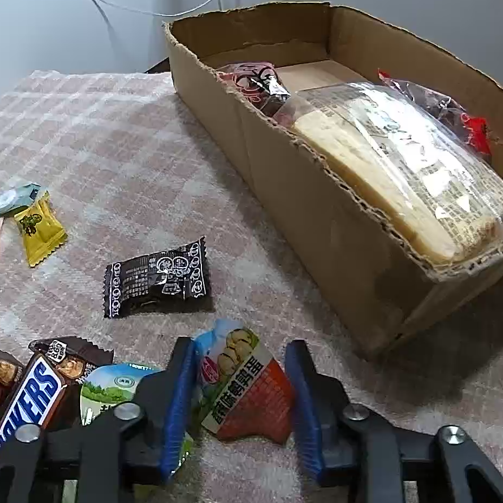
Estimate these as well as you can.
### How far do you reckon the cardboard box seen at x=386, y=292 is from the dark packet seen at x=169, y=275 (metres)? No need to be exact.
0.09 metres

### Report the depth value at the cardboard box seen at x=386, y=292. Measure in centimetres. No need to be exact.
9 centimetres

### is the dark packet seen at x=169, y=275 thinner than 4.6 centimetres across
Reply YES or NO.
YES

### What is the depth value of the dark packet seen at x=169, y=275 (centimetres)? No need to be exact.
14 centimetres

